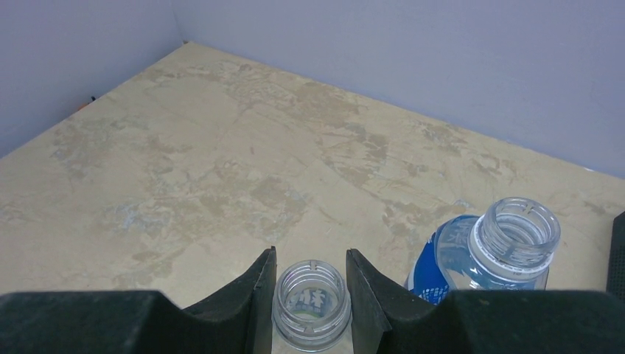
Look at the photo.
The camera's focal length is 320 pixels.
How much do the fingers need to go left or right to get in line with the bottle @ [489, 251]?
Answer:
Right 0.074 metres
